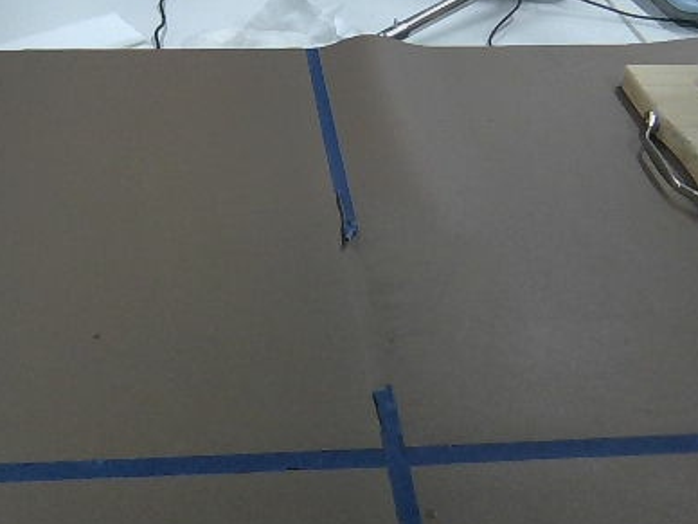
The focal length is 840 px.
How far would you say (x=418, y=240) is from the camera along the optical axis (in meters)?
0.510

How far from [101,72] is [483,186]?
0.306 metres

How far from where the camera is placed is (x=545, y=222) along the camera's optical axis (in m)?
0.533

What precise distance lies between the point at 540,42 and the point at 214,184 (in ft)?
1.788

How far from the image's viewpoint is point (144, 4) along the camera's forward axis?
0.960 metres

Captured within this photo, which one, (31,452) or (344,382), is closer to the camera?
(31,452)

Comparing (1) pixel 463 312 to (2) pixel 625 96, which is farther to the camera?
(2) pixel 625 96

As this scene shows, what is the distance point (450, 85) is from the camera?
0.651 metres

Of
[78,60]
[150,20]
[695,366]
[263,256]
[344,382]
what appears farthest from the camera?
[150,20]

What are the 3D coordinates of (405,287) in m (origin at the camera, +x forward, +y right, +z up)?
(0.478, 0.032, -0.014)

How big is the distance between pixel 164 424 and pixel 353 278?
5.56 inches

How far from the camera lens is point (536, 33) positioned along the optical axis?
3.129 ft

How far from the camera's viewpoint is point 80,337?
1.411 ft

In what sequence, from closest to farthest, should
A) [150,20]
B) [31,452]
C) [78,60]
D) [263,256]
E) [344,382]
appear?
1. [31,452]
2. [344,382]
3. [263,256]
4. [78,60]
5. [150,20]

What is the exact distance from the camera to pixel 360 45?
0.685 m

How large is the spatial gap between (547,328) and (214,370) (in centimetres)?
18.0

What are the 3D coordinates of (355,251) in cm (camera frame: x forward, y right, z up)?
(49.8, 0.4, 0.7)

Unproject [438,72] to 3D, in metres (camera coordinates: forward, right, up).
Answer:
(0.665, 0.071, 0.150)

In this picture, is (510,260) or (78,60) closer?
(510,260)

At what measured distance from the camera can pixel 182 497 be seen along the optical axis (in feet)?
1.205

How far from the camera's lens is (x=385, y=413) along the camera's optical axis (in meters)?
0.412

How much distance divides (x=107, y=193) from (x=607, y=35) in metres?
0.668

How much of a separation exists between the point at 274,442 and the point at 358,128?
0.274 meters
